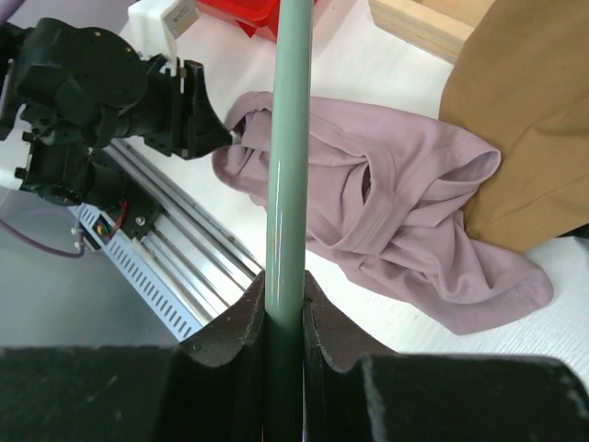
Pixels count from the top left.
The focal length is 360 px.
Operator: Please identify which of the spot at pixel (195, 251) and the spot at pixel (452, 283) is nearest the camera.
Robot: Pretty sure it's the spot at pixel (452, 283).
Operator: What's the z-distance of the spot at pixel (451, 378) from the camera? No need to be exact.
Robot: It's about 3 centimetres away.
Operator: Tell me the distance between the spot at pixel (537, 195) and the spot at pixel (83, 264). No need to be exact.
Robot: The distance is about 62 centimetres.
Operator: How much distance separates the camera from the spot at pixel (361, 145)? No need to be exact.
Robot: I'd estimate 39 centimetres.
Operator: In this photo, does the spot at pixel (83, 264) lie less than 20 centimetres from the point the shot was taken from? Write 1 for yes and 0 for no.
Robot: 0
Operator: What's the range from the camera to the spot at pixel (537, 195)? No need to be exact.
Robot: 29 centimetres.
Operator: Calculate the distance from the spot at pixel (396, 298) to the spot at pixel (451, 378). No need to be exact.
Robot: Best guess: 37 centimetres.
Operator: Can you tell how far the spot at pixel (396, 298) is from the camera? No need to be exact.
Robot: The camera is 38 centimetres from the spot at pixel (396, 298).
